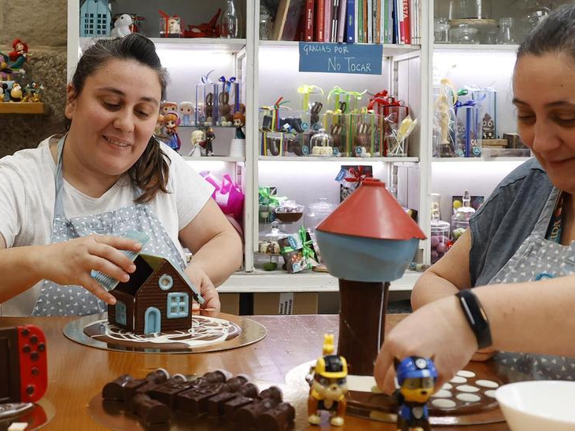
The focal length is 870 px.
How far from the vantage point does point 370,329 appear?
4.25 ft

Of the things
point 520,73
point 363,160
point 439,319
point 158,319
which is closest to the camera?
point 439,319

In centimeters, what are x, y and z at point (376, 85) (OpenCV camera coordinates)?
(38, -55, 369)

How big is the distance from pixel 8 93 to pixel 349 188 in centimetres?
140

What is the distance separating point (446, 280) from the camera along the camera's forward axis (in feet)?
5.75

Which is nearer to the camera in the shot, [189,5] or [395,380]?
[395,380]

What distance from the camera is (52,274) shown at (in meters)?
1.65

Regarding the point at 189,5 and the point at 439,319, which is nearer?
the point at 439,319

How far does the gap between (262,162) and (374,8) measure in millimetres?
762

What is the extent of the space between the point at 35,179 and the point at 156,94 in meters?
0.36

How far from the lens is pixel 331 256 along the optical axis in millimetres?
1266

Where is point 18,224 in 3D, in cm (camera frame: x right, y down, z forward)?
(-63, 2, 203)

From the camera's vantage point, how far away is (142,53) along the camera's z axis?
2092mm

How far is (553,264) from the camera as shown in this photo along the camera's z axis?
148 cm

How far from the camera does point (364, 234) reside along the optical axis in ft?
4.02

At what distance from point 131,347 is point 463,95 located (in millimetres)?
2347

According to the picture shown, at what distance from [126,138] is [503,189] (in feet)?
2.92

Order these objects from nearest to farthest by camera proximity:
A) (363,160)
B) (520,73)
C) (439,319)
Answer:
(439,319)
(520,73)
(363,160)

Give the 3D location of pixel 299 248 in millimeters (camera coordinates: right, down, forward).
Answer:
(45, 124, 3318)

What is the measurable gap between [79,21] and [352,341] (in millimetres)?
2257

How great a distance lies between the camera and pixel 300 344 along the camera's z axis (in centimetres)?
161

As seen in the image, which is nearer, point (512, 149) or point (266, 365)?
point (266, 365)

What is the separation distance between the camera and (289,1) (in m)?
3.28
